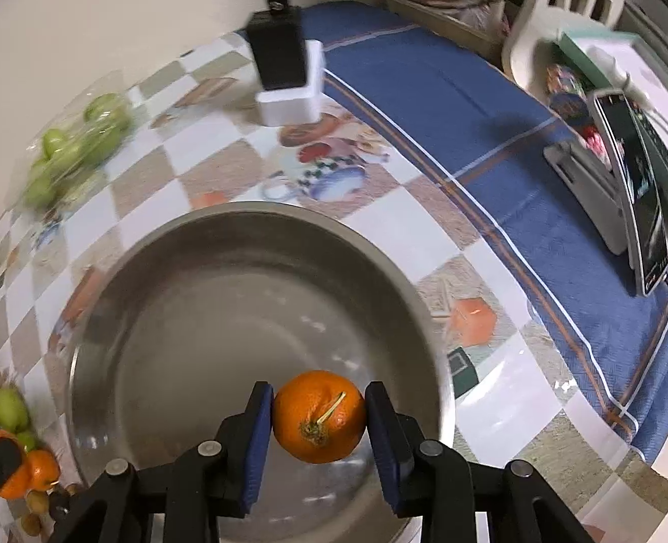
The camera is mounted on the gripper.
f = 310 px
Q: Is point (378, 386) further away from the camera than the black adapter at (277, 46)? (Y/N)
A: N.
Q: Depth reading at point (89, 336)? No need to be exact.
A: Around 158mm.
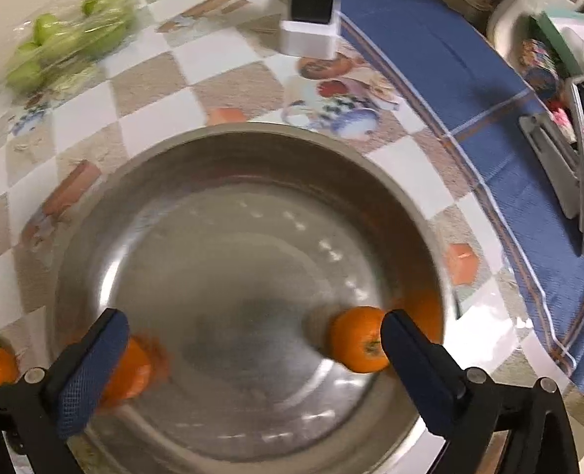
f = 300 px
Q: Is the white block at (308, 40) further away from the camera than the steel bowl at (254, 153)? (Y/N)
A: Y.
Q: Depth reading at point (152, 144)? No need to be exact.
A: Around 203mm.
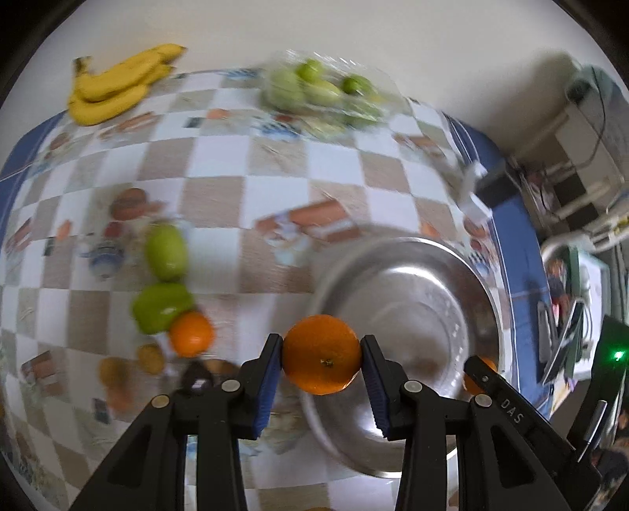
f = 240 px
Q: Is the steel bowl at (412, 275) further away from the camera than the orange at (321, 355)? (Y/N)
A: Y.
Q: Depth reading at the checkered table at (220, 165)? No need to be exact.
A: Around 226mm.
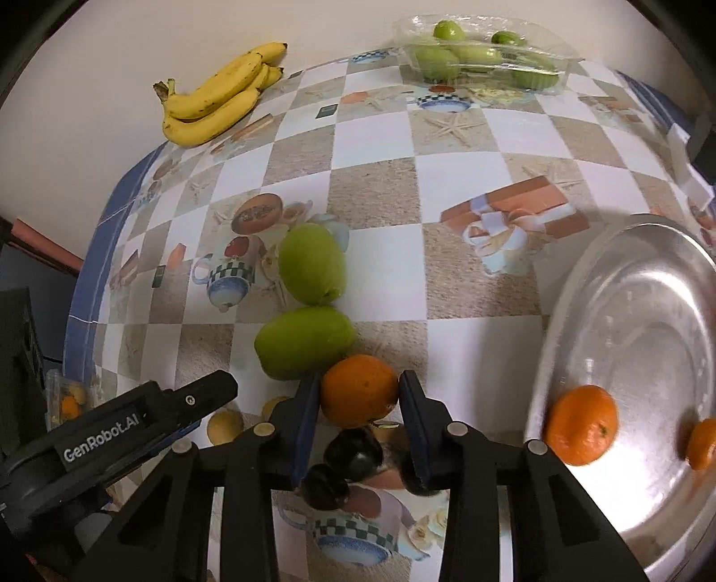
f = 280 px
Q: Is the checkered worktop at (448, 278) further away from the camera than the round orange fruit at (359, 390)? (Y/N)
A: Y.
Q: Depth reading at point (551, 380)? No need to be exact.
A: Around 96mm.
